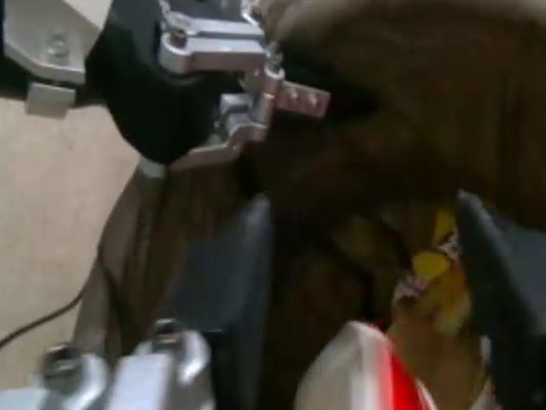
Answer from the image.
**Question:** If you stretched a string from point (121, 159) straight to point (73, 135), how long would it be, in centimetres? Round it. Answer in a sentence.
**Answer:** The straight-line distance between point (121, 159) and point (73, 135) is 12 cm.

**Question:** How much distance lies between point (57, 238) and point (37, 196), point to point, in centimetres? Round it. Answer in a sentence.
**Answer:** Point (57, 238) and point (37, 196) are 10 cm apart.

**Question:** Quick check: how far is point (13, 315) from point (236, 81), in centimetres? Round it. Answer in a sentence.
**Answer:** Point (236, 81) lies at a distance from point (13, 315) of about 65 cm.

**Question:** Is the camera more than 70 cm away from point (73, 135)? (yes/no)
**Answer:** yes

